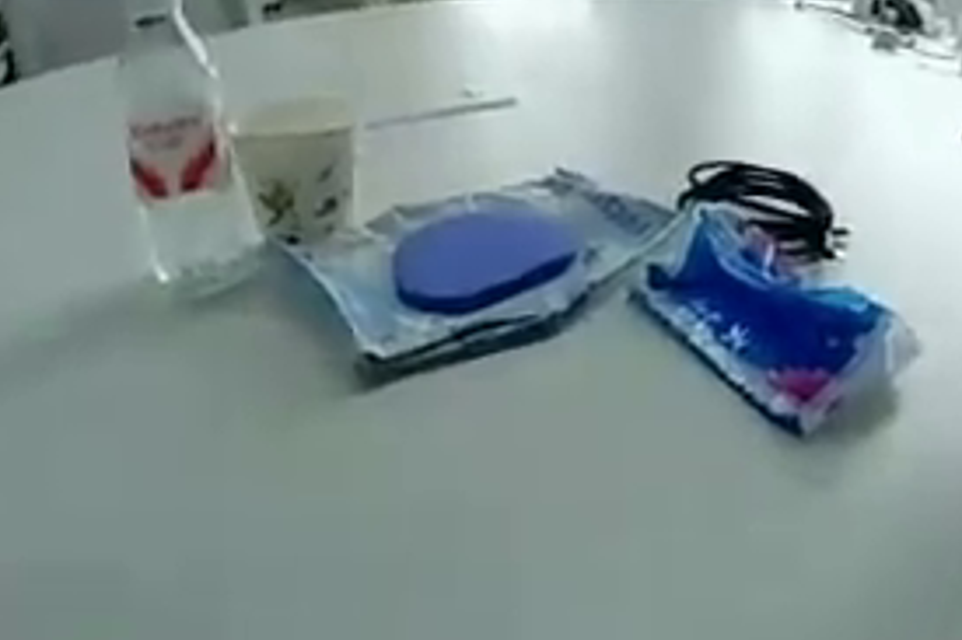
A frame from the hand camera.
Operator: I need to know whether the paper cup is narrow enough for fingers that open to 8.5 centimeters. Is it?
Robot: yes
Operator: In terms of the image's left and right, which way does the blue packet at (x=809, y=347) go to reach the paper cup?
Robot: left
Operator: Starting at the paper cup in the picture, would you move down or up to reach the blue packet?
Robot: down
